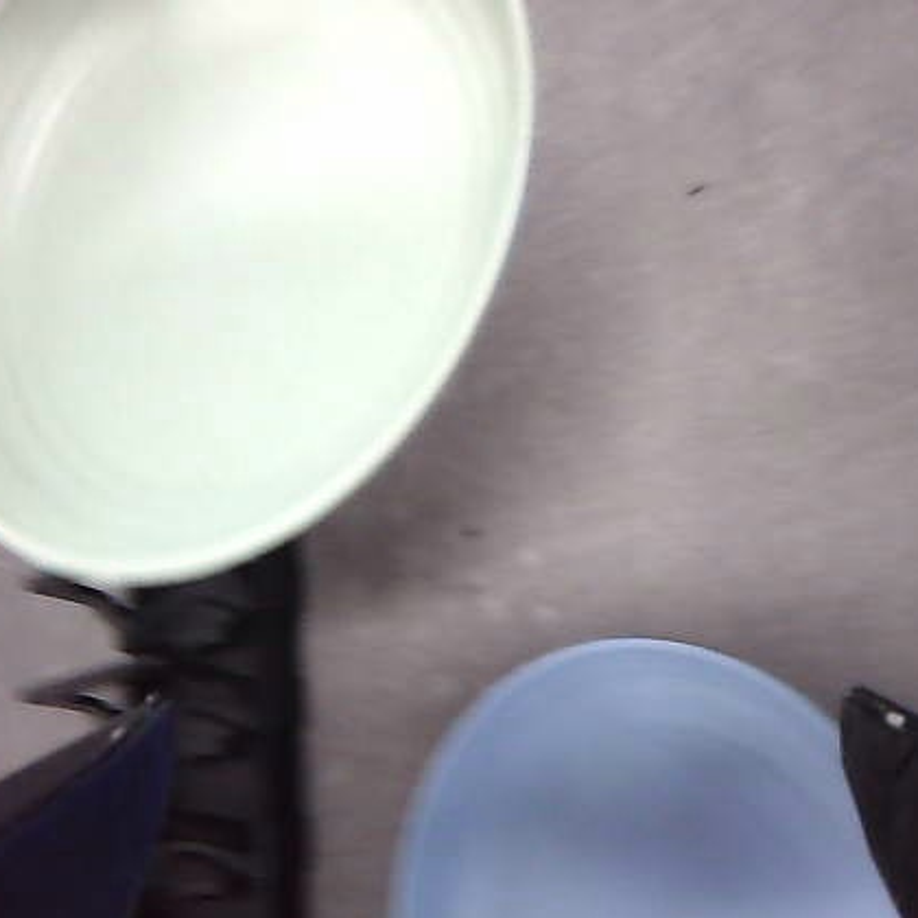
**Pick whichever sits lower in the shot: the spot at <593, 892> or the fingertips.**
the spot at <593, 892>

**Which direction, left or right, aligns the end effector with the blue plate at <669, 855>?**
right

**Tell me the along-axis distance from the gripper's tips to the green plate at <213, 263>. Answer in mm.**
204mm

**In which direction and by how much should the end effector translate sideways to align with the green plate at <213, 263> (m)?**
0.09m to the left

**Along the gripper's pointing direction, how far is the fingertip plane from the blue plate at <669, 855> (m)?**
0.16m

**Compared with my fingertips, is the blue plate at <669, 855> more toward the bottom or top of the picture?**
bottom

